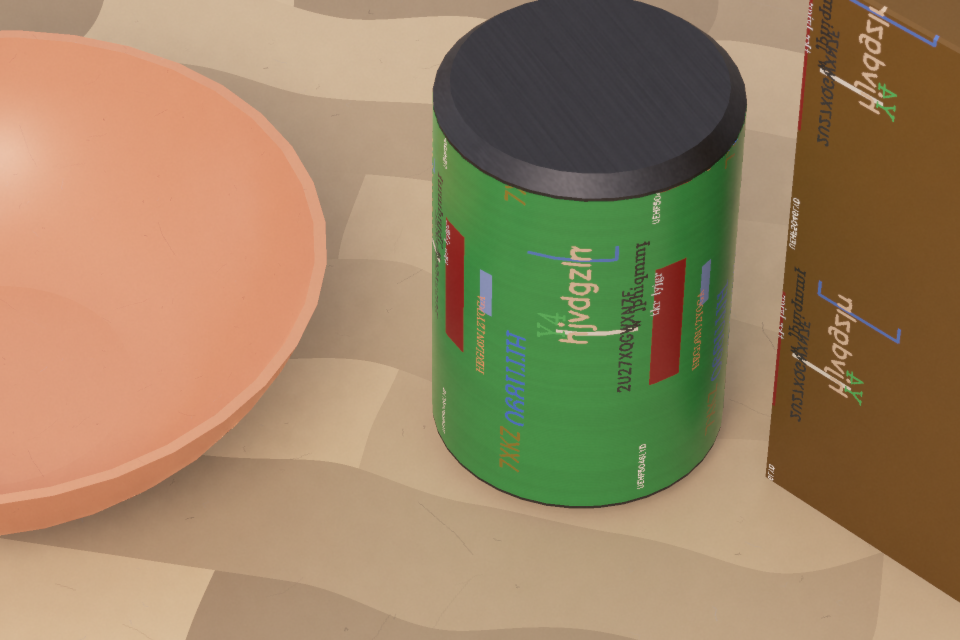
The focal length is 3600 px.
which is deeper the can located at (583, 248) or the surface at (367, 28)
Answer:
Probably the surface at (367, 28).
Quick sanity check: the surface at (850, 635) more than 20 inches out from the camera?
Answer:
yes
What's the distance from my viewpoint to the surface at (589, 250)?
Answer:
I'd say 32.7 inches.
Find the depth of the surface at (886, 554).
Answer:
Looks like 34.8 inches.
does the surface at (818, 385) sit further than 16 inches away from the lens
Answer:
yes
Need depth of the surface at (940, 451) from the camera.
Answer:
I'd say 33.4 inches.
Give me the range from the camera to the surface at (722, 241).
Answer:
Looks like 33.6 inches.
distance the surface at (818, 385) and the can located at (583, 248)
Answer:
roughly 3.0 inches
